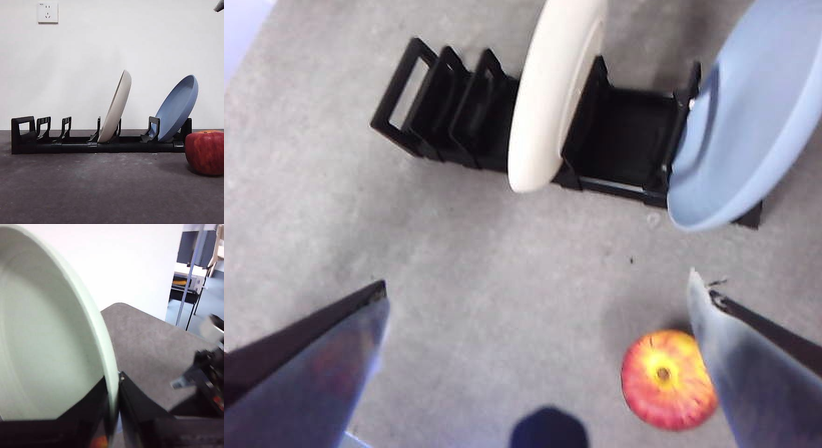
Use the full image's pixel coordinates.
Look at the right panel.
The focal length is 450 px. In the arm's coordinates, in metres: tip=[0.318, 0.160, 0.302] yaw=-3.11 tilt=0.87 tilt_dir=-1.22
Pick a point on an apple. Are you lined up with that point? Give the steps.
Apple: pixel (666, 380)
Where the gripper would land, going straight down: (649, 370)
Gap right in the image: about 0.012 m
Gap up in the image: about -0.006 m
Image right, in the arm's axes = (cos(yaw), sin(yaw)) = (cos(-3.11), sin(-3.11)) = (-1.000, -0.032)
Image up, in the arm's axes = (-sin(yaw), cos(yaw)) = (0.032, -1.000)
Move = gap right * image right + gap up * image up = 0.012 * (-1.000, -0.032) + (-0.006) * (0.032, -1.000) = (-0.012, 0.006) m
Goal = tip + move = (0.318, 0.160) + (-0.012, 0.006) = (0.306, 0.166) m
Distance to move = sqrt((-0.012)^2 + 0.006^2) = 0.013 m
Lined up (within 0.02 m)? 0.013 < 0.02, so yes
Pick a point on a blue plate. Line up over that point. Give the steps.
Blue plate: pixel (760, 98)
Where the gripper would land, going straight down: (649, 370)
Gap right in the image: about 0.105 m
Gap up in the image: about 0.190 m
Image right, in the arm's axes = (cos(yaw), sin(yaw)) = (cos(-3.11), sin(-3.11)) = (-1.000, -0.032)
Image up, in the arm's axes = (-sin(yaw), cos(yaw)) = (0.032, -1.000)
Move = gap right * image right + gap up * image up = 0.105 * (-1.000, -0.032) + 0.190 * (0.032, -1.000) = (-0.099, -0.193) m
Goal = tip + move = (0.318, 0.160) + (-0.099, -0.193) = (0.219, -0.033) m
Distance to move = sqrt((-0.099)^2 + (-0.193)^2) = 0.217 m
Lined up to begin with (within 0.02 m)? 0.217 >= 0.02, so no
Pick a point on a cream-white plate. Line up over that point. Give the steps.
Cream-white plate: pixel (556, 78)
Where the gripper would land, going straight down: (649, 370)
Gap right in the image: about -0.028 m
Gap up in the image: about 0.176 m
Image right, in the arm's axes = (cos(yaw), sin(yaw)) = (cos(-3.11), sin(-3.11)) = (-1.000, -0.032)
Image up, in the arm's axes = (-sin(yaw), cos(yaw)) = (0.032, -1.000)
Move = gap right * image right + gap up * image up = -0.028 * (-1.000, -0.032) + 0.176 * (0.032, -1.000) = (0.034, -0.175) m
Goal = tip + move = (0.318, 0.160) + (0.034, -0.175) = (0.352, -0.015) m
Distance to move = sqrt(0.034^2 + (-0.175)^2) = 0.178 m
Lined up to begin with (within 0.02 m)? 0.178 >= 0.02, so no
